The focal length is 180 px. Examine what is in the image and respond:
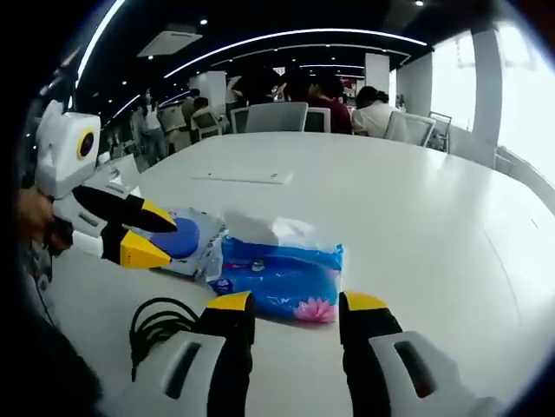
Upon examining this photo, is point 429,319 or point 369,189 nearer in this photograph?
point 429,319

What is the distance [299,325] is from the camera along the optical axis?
15.9 cm

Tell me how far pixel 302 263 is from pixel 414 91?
173.02 inches

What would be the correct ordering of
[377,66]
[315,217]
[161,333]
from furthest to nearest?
[377,66]
[315,217]
[161,333]

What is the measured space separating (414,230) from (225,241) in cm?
29.0

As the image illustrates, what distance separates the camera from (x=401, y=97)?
314.1cm

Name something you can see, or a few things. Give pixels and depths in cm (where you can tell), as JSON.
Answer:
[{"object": "wipes pack", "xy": [193, 236], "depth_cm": 25.6}, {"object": "tissue pack", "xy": [277, 274], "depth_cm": 17.6}, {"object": "flush power strip", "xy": [243, 177], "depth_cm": 45.5}, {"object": "coiled black cable", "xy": [154, 326]}]

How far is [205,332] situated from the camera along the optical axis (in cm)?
6.4

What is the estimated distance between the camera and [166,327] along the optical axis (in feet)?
0.434

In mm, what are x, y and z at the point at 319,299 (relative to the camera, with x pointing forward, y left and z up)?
(161, -27, -84)

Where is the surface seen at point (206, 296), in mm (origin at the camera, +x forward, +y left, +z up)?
(185, 102, -101)

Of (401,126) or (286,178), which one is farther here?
(401,126)

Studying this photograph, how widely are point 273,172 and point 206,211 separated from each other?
20.9 cm

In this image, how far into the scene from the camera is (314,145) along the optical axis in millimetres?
700

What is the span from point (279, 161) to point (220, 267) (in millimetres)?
421

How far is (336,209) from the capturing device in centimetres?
32.1

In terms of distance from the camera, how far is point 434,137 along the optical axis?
1696mm

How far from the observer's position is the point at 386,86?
351.7 centimetres
